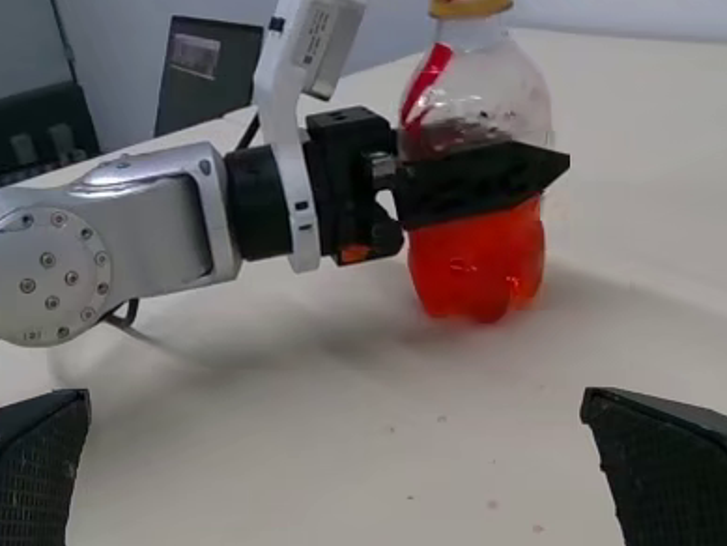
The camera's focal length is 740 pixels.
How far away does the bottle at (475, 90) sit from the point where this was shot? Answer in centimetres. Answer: 31.3 cm
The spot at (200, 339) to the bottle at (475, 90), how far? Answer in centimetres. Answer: 18.2 cm
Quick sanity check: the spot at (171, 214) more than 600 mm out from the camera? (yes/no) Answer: no
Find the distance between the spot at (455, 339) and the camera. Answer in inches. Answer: 14.0 in
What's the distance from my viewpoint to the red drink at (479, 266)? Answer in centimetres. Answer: 34.3 cm
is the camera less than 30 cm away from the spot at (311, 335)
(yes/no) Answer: no
